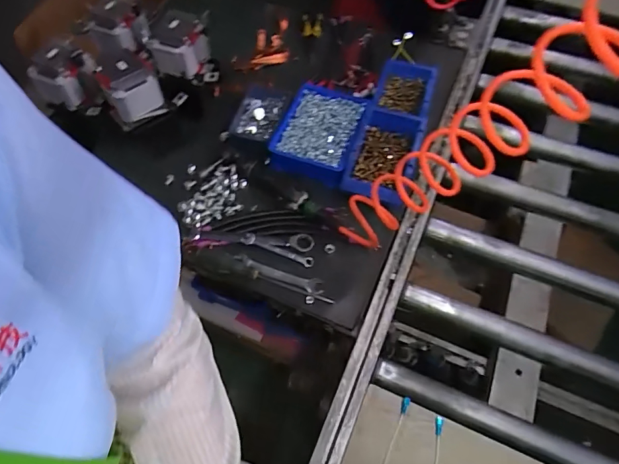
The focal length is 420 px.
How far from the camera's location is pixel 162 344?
311 mm

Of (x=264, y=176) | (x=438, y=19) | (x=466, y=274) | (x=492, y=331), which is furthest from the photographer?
(x=466, y=274)

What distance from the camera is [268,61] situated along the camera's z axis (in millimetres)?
959

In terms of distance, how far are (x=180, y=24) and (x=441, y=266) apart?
3.016ft

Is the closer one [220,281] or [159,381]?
[159,381]

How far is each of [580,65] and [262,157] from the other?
2.376 ft

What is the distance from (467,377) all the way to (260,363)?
589mm

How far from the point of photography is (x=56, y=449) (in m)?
0.186

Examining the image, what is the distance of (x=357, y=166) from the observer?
79.5cm

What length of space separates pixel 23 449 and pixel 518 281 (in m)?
1.012

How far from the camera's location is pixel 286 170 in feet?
2.619

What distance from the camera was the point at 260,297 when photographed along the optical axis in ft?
2.324

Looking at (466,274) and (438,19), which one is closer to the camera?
(438,19)

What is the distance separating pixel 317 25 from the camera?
0.967m

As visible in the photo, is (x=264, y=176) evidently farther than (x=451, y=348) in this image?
No

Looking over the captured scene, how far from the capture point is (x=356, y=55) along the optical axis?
936 mm

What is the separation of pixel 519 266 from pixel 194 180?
61.4 centimetres

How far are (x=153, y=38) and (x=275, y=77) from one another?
0.928ft

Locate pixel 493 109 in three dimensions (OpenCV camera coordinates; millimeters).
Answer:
(212, -142, 511)

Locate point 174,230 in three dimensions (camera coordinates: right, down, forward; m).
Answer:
(-0.108, -0.001, 0.331)

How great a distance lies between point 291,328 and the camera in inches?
39.61

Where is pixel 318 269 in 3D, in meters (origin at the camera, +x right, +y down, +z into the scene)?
(0.014, 0.064, 0.725)

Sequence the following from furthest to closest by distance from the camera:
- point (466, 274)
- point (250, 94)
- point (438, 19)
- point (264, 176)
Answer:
point (466, 274) > point (438, 19) > point (250, 94) > point (264, 176)
